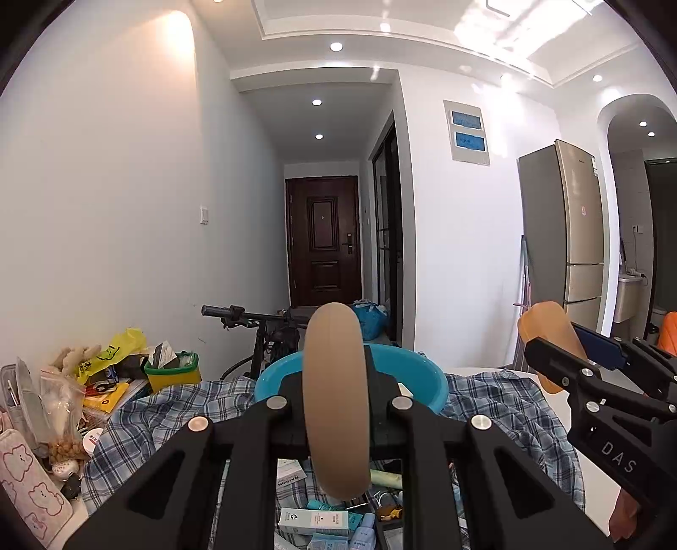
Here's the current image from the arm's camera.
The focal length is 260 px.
<question>Where in the image do you see a light blue basin, and how far from the camera (in m)?</question>
<answer>(x=423, y=377), 0.48 meters</answer>
<question>Report the depth value at point (x=293, y=227).</question>
<answer>The distance between the lens and point (x=293, y=227) is 4.18 meters.</answer>
<question>Point (x=411, y=367) is how far from the camera?</question>
<answer>The distance from the camera to point (x=411, y=367) is 0.52 meters.</answer>
